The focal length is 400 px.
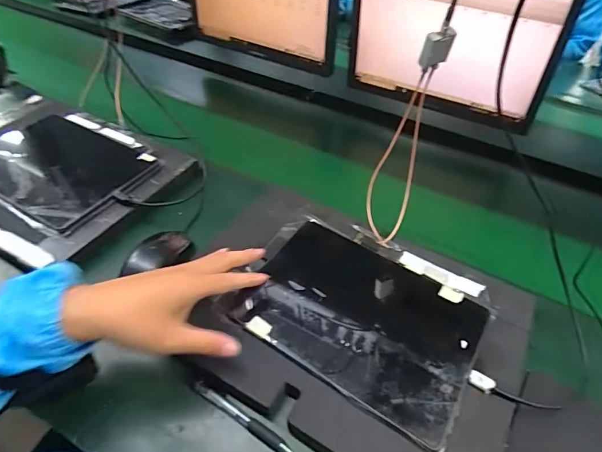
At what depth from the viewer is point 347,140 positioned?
0.848m

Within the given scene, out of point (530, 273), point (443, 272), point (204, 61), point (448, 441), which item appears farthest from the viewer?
point (204, 61)

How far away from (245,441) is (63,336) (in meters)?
0.187

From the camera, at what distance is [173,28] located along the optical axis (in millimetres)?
1045

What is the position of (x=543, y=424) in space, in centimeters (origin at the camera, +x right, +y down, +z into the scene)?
(23.5, 19.0, 38.5)

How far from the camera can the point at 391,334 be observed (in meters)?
0.822

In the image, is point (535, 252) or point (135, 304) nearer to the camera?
point (135, 304)

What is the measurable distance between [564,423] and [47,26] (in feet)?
4.543

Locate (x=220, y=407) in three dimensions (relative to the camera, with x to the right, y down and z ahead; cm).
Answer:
(-7.7, 17.5, 42.1)

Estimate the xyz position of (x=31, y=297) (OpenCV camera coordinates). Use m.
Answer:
(-0.220, 0.057, 0.362)

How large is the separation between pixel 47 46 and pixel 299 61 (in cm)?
69.2

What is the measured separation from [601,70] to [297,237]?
106.6 centimetres

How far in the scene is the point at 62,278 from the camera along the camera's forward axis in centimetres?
38.3

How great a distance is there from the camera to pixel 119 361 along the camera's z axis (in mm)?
447

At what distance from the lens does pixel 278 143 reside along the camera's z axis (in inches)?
29.52

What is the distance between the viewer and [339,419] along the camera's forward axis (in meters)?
0.390

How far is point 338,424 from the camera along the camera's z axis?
15.24 inches

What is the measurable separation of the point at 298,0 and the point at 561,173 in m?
0.601

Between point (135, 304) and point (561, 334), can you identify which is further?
point (561, 334)

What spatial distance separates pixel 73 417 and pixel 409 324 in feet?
1.904

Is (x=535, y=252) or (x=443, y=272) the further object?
(x=535, y=252)

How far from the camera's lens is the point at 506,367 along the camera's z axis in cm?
41.2

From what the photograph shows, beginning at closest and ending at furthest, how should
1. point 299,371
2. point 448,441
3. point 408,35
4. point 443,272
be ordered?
1. point 448,441
2. point 299,371
3. point 443,272
4. point 408,35
